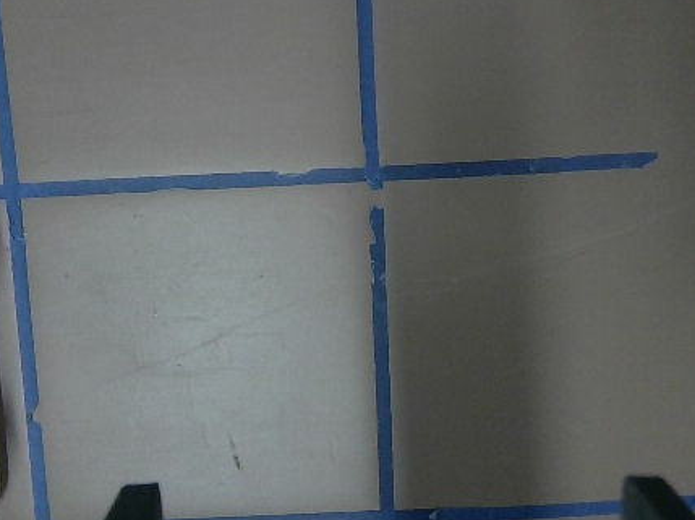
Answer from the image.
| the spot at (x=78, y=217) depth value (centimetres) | 49.6 |
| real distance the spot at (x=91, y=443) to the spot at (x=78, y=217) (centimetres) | 15.7 |
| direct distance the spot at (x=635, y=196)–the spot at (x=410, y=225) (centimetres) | 14.9 |
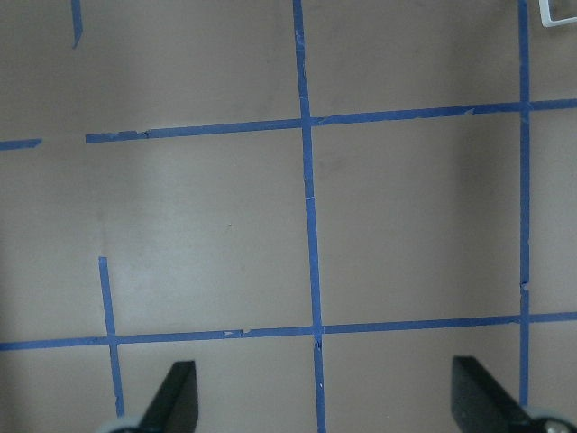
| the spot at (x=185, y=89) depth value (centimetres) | 46.4 |
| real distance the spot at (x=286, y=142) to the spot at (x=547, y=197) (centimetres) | 29.6 |
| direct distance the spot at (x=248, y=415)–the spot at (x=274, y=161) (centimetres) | 30.9 |
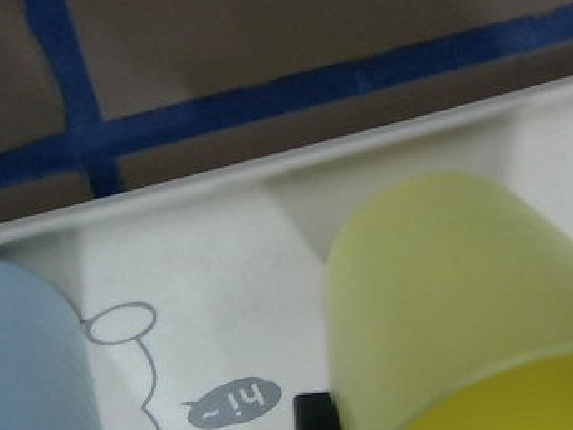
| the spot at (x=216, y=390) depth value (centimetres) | 22.9 |
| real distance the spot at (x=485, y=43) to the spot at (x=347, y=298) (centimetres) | 8.4 |
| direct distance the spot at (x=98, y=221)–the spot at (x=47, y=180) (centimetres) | 1.7 |
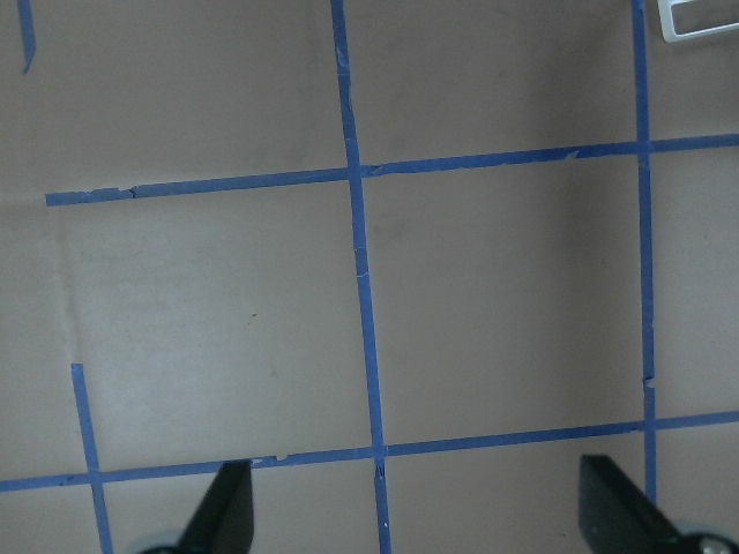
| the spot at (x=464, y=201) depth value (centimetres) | 44.1 |
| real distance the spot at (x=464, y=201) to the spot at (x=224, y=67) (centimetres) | 21.9 |
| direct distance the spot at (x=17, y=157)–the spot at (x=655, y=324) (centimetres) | 54.4 |
